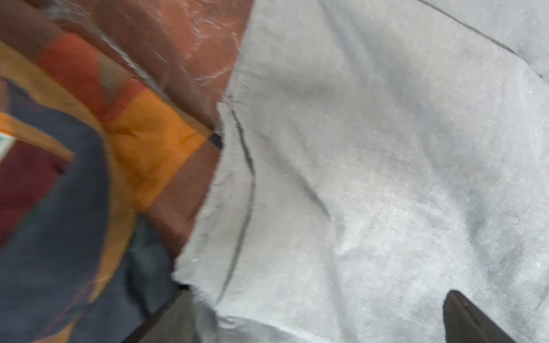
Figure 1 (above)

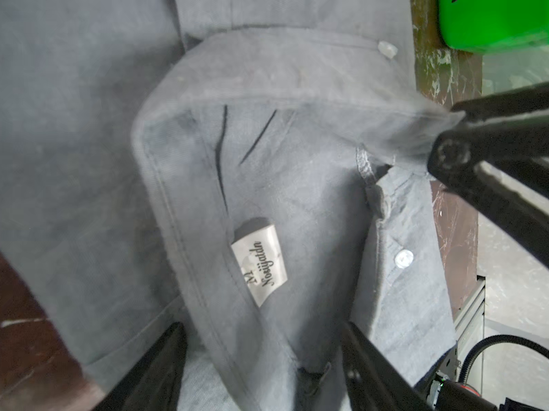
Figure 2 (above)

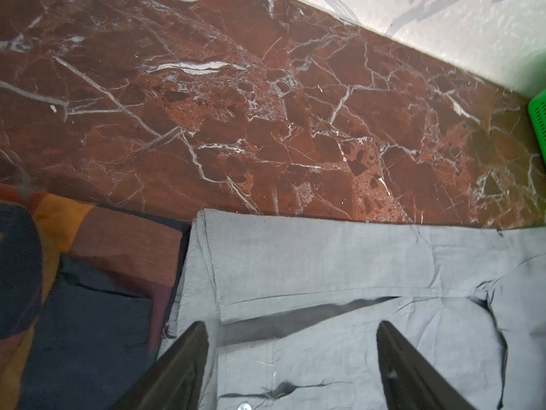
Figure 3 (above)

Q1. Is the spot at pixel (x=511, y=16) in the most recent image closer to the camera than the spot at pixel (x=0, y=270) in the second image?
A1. no

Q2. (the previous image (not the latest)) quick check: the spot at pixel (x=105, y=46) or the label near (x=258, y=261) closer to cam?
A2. spot at pixel (x=105, y=46)

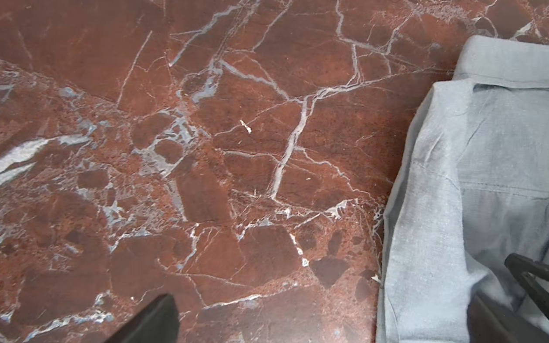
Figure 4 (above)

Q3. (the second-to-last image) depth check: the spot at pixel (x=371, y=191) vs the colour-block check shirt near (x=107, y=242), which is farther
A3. spot at pixel (x=371, y=191)

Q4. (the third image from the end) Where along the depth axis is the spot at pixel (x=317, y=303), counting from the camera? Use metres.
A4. 0.132

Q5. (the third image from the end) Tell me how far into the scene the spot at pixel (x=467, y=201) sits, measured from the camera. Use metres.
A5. 0.089

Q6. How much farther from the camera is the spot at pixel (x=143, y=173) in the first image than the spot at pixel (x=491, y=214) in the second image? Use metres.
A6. 0.055

